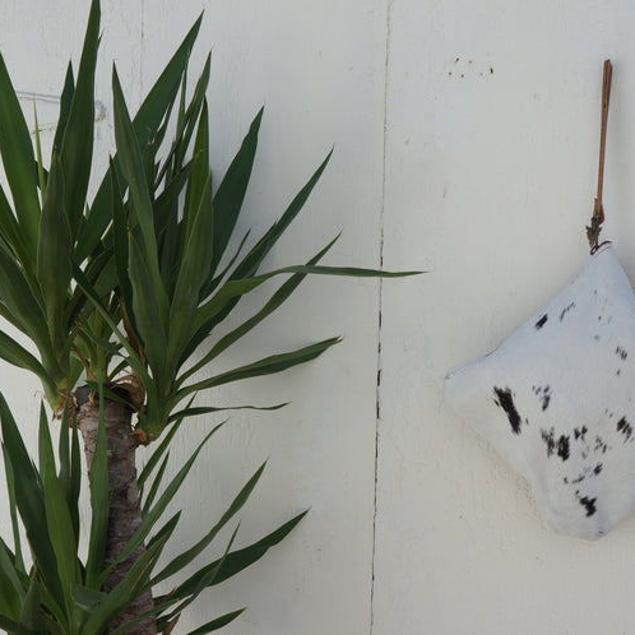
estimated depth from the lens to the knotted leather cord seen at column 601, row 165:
1311 millimeters
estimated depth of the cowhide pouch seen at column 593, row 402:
1249 millimeters
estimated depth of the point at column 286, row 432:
1453 millimeters
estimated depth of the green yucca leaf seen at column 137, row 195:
1213 millimeters
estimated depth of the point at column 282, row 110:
1468 millimeters
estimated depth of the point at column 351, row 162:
1436 millimeters
